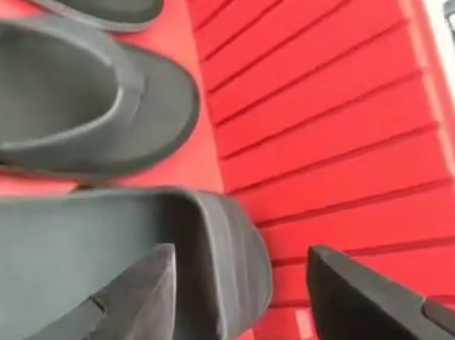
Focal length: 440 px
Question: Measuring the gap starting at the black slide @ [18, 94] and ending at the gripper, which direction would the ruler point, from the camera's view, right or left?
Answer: Right

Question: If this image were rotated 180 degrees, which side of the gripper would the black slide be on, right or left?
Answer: Right

